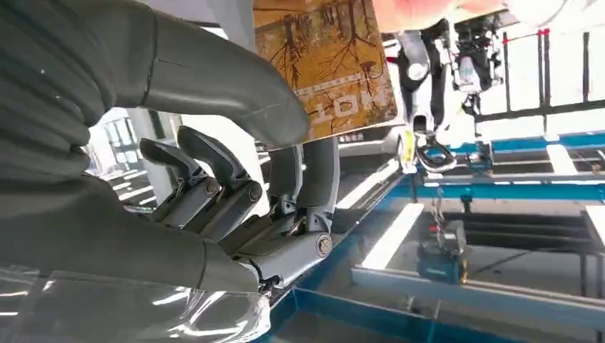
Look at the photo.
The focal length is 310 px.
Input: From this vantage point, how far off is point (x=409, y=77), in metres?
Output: About 1.62 metres
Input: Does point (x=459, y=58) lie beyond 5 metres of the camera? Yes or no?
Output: No
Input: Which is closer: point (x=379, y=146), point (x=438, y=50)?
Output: Point (x=438, y=50)
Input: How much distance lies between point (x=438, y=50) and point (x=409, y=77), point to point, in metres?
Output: About 0.27 metres
